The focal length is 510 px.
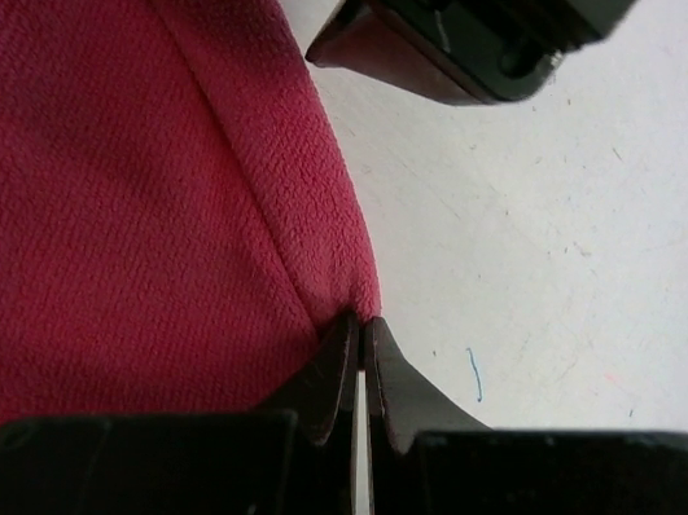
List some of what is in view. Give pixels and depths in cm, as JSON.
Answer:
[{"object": "red towel", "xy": [97, 184], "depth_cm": 12.3}]

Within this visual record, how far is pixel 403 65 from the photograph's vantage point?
0.261ft

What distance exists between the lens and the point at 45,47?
0.117m

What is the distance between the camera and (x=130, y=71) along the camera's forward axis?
12.5cm

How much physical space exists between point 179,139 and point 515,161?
137 mm

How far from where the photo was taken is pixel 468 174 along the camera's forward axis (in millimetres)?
194

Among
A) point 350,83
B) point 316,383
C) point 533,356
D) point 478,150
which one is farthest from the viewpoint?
point 533,356

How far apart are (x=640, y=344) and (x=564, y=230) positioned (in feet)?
0.328

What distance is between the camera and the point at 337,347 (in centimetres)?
11.6

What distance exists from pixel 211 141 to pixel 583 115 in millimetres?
183

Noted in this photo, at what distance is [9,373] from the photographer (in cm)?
11.5

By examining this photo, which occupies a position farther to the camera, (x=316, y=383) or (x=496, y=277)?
(x=496, y=277)

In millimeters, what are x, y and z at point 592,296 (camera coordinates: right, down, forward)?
(123, 20, 246)

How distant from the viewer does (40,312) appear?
0.117m

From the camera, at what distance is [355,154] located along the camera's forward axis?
0.164 m

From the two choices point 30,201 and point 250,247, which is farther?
point 250,247

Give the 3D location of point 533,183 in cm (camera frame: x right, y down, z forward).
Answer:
(8.1, -3.2, 21.6)
